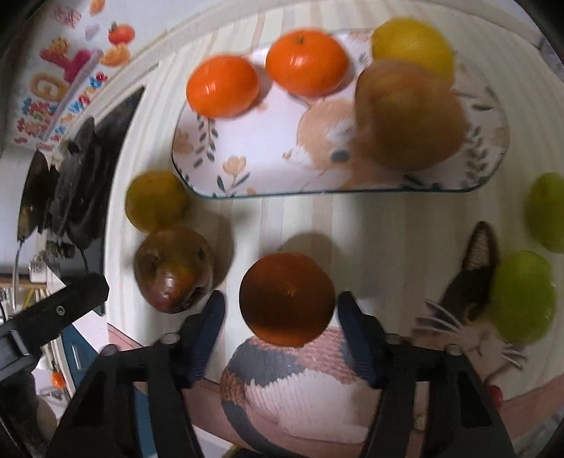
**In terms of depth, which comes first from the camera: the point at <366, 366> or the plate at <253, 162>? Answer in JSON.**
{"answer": "point at <366, 366>"}

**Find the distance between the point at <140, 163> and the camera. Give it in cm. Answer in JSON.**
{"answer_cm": 24}

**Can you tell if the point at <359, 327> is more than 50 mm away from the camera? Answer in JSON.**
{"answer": true}

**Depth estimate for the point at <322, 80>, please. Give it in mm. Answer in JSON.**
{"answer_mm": 127}

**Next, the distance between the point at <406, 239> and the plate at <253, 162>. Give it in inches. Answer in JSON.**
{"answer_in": 5}

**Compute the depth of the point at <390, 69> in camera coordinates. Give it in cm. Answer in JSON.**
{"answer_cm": 8}

